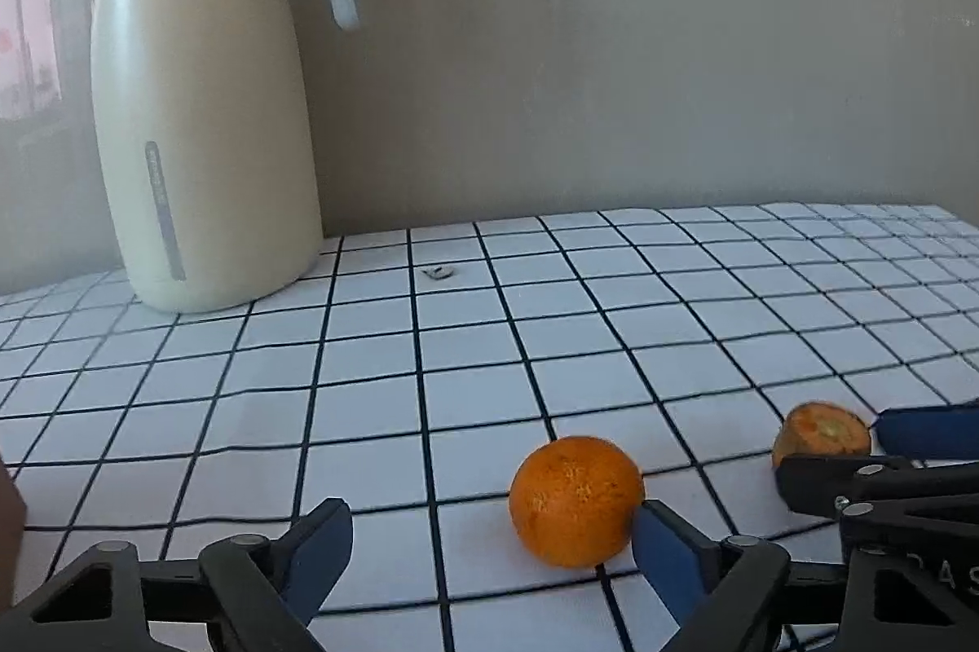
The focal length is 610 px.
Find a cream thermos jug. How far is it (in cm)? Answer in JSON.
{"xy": [196, 75], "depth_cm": 26.7}
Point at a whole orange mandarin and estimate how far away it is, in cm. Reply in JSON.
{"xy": [576, 491], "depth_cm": 16.4}
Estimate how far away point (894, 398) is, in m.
0.24
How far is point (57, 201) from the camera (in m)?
0.39
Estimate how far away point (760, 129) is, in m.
0.45
